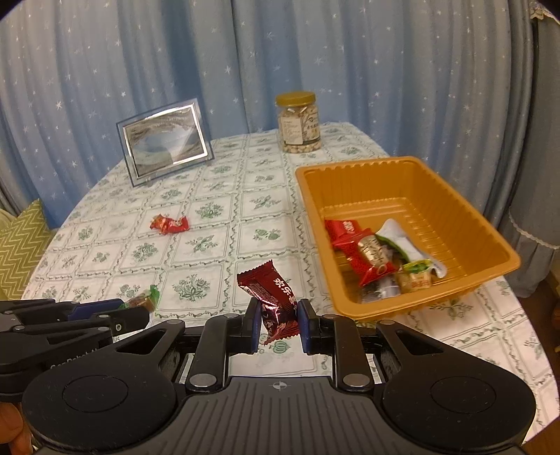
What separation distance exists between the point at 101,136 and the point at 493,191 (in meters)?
1.77

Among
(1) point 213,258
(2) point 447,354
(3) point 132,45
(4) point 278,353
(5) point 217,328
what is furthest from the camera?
(3) point 132,45

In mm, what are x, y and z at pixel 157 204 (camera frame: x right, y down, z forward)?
(-246, -76, 486)

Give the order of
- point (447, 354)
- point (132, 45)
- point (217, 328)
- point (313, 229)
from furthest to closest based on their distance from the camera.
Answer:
point (132, 45) > point (313, 229) > point (217, 328) > point (447, 354)

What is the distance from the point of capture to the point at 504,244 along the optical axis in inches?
8.18

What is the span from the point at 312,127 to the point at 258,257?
0.38 m

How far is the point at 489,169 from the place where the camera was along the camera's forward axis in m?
0.89

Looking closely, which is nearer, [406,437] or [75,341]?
[406,437]

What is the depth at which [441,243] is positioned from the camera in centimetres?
31.5

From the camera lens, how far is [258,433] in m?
0.04

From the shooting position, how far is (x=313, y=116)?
21.77 inches

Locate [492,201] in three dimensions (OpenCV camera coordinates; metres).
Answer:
(1.087, -0.208, 0.992)

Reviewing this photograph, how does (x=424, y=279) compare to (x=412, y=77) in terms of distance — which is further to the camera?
(x=412, y=77)

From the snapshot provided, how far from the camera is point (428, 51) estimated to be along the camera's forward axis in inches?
23.14

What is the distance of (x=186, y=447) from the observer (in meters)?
0.04

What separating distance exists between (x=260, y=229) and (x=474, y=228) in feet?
0.98

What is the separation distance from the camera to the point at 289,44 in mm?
664

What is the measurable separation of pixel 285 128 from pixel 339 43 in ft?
1.25

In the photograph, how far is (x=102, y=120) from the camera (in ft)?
2.36

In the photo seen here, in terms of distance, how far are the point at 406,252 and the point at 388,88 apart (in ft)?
2.60

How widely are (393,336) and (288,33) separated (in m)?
0.90

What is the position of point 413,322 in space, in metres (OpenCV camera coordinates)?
(0.138, 0.082, 0.236)

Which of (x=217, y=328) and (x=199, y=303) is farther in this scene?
(x=199, y=303)
